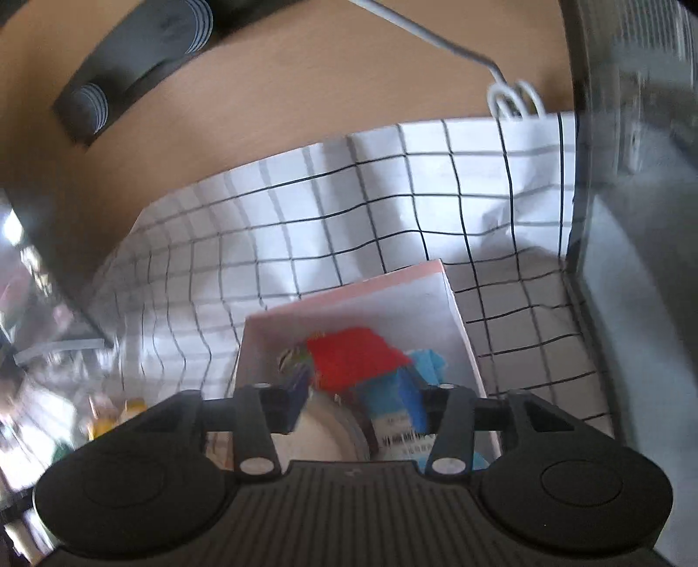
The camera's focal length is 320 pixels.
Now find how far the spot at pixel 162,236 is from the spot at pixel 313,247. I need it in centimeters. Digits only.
23.2
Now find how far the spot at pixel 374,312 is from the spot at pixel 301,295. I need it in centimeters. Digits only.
8.5
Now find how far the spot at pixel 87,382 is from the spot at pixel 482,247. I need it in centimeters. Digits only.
63.5
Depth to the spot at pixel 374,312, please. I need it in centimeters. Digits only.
31.0
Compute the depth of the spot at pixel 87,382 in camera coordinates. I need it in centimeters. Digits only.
41.3
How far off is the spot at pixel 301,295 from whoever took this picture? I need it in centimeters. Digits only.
34.7
